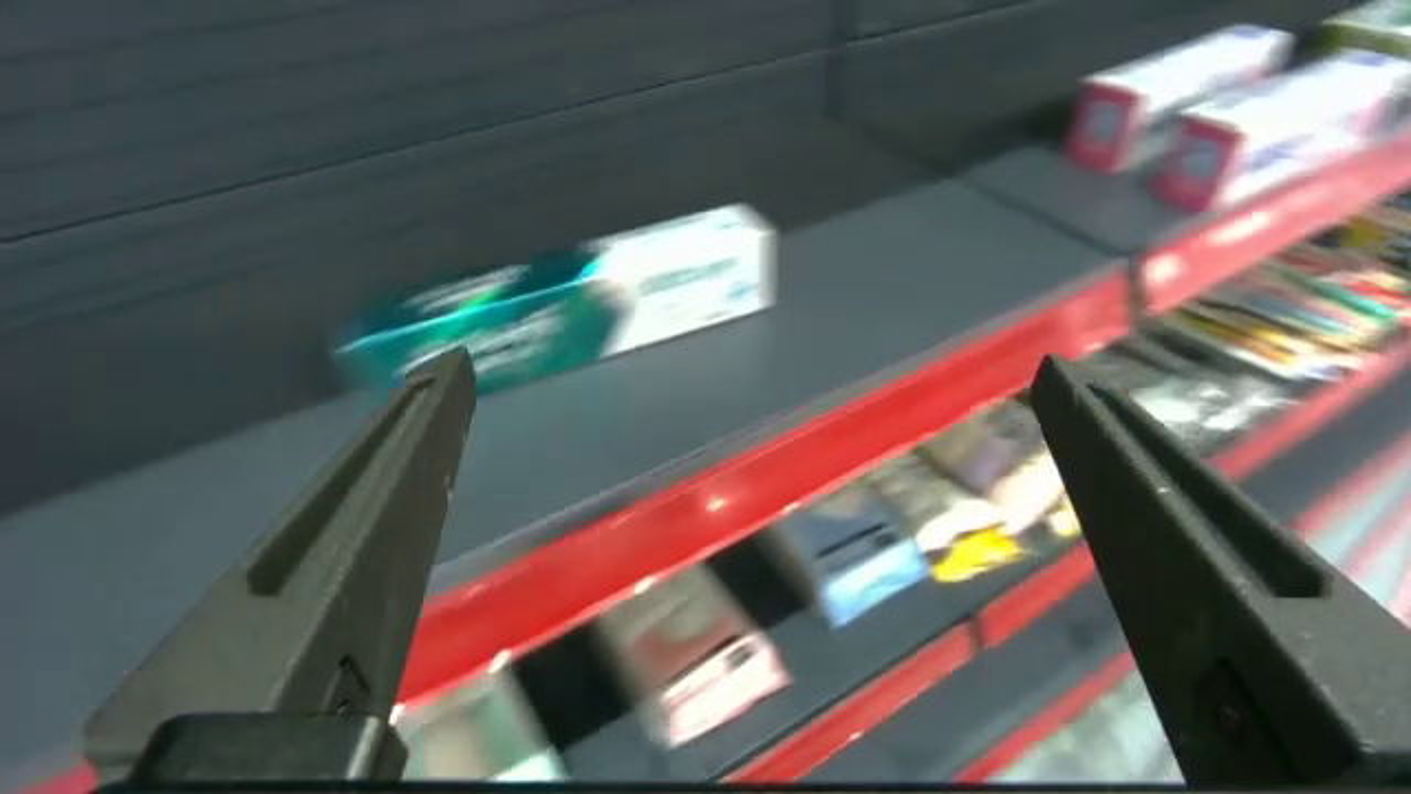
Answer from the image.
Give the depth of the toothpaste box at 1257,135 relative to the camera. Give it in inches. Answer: I'd estimate 17.8 in.
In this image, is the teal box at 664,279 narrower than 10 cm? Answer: yes
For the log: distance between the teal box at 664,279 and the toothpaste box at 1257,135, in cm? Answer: Estimated: 38.7 cm.
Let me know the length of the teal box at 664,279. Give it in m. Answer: Estimated 0.224 m.
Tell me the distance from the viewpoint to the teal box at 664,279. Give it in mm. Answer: It's roughly 386 mm from the lens.
